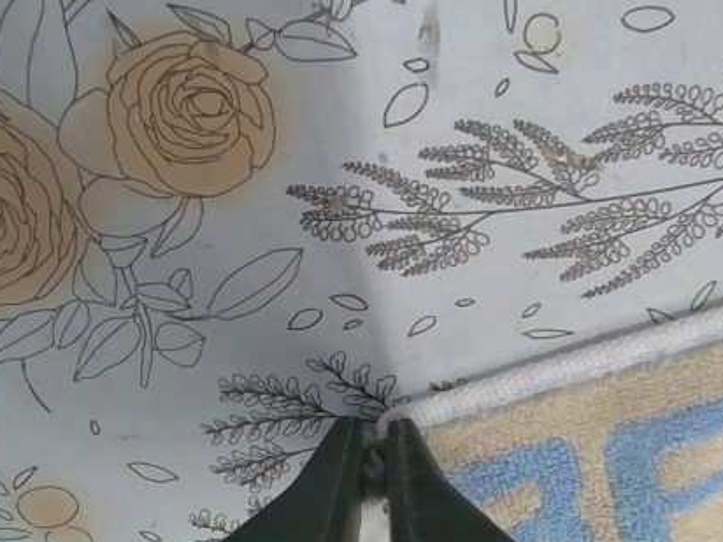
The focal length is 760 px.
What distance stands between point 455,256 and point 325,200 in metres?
0.025

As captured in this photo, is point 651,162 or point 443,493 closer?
point 443,493

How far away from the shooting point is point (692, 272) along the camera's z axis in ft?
0.451

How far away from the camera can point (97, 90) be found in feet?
0.395

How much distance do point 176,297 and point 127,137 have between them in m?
0.029

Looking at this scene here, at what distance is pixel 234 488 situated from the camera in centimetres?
15.5

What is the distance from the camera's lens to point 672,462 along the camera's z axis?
15.3 centimetres

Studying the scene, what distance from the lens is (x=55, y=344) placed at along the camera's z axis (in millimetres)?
139

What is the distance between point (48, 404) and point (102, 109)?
5.9 cm

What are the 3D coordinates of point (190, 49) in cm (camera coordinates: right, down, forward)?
(-2.6, -3.3, 11.8)

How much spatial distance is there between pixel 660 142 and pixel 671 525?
0.280 ft

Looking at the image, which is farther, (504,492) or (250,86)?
(504,492)

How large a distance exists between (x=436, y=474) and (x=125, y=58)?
0.078 m

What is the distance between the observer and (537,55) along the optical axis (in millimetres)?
120

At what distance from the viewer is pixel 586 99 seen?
124mm

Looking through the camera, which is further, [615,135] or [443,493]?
[615,135]

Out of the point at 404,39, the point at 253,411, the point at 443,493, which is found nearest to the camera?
the point at 443,493

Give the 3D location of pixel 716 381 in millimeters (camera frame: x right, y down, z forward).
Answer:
(71, 22, 146)

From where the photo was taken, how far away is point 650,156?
0.128 meters

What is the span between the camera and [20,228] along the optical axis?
0.130 meters

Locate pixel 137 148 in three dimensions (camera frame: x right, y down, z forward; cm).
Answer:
(-3.6, -2.0, 12.5)

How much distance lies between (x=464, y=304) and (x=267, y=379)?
40 millimetres

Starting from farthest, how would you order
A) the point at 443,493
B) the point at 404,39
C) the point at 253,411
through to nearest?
the point at 253,411 → the point at 404,39 → the point at 443,493
